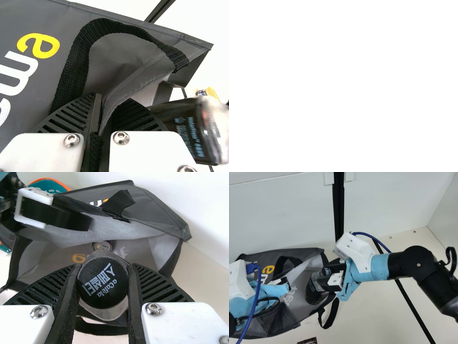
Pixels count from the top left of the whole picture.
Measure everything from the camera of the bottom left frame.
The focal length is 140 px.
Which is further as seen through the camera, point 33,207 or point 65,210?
point 65,210

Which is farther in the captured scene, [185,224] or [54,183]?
[54,183]

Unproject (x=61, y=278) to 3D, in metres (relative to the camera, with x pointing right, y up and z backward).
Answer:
(-0.036, -0.014, -0.097)

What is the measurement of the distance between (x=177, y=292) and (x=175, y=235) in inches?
3.80

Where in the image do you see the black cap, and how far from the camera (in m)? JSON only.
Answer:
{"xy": [103, 282], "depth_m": 0.099}

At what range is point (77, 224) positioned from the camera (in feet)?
0.654

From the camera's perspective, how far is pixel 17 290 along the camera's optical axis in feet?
0.607

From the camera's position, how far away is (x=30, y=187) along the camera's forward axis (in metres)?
0.167

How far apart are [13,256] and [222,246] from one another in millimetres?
438

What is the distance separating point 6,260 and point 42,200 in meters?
0.458

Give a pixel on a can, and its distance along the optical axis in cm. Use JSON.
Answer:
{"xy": [102, 245], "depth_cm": 38.5}

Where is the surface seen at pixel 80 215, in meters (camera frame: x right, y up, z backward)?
(-0.048, 0.061, -0.201)

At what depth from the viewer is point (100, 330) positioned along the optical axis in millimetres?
346

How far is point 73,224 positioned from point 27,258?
0.088m

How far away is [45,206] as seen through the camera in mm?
164

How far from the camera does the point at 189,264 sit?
0.402m

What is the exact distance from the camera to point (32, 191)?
0.506ft

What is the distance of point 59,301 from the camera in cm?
7.6

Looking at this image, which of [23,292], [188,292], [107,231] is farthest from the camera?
[188,292]
